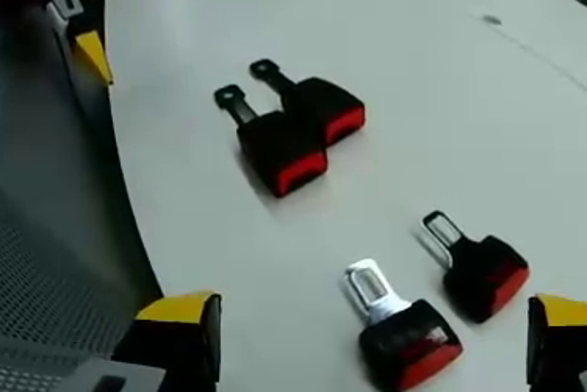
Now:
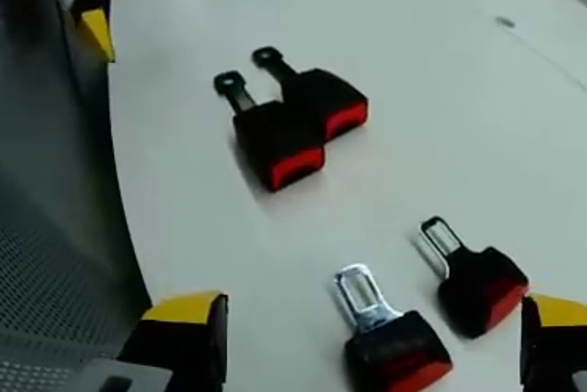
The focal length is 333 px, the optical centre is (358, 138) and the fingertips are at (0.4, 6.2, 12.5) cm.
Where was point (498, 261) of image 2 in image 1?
[498, 248]
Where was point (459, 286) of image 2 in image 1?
[463, 274]
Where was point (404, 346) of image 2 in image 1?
[416, 334]
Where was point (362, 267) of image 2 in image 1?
[370, 262]
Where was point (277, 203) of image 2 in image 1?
[285, 207]
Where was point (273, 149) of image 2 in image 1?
[277, 157]
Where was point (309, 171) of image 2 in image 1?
[313, 176]
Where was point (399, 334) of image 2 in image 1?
[410, 323]
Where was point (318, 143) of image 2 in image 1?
[320, 148]
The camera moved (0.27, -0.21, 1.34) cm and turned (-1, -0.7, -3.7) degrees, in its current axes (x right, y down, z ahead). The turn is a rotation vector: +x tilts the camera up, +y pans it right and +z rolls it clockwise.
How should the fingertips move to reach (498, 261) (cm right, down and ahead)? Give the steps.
Same point in image 1: (498, 248)
Lens distortion: too large to triangulate
Depth: about 19.8 cm
Right of the camera: about 9.3 cm
Down from the camera: about 8.2 cm
From the fingertips = (right, down, depth) - fingertips = (9.3, 8.2, 19.8) - (0.4, 6.2, 12.5) = (8.9, 2.0, 7.3) cm
Between the fingers? no
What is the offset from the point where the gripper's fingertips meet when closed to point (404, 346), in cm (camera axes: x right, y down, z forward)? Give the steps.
Same point in image 1: (416, 334)
Lens distortion: too large to triangulate
Depth: about 15.3 cm
Right of the camera: about 2.5 cm
Down from the camera: about 11.1 cm
From the fingertips = (right, down, depth) - fingertips = (2.5, 11.1, 15.3) - (0.4, 6.2, 12.5) = (2.1, 4.9, 2.8) cm
Between the fingers? no
